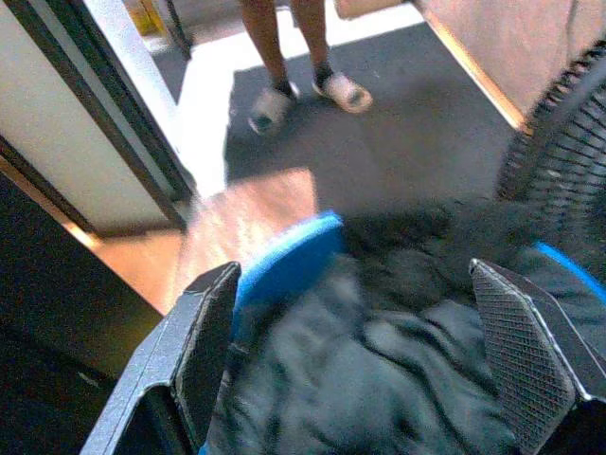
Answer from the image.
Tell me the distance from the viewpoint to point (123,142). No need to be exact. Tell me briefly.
Relative to the camera, point (123,142) sits at a depth of 89 cm.
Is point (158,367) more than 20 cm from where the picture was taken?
Nope
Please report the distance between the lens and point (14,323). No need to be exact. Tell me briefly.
The camera is separated from point (14,323) by 25 cm.
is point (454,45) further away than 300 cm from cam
Nope
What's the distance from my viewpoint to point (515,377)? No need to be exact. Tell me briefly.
Point (515,377) has a depth from the camera of 9 cm.
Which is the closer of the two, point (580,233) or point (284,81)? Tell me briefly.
Looking at point (580,233) and point (284,81), the camera sits closer to point (580,233).
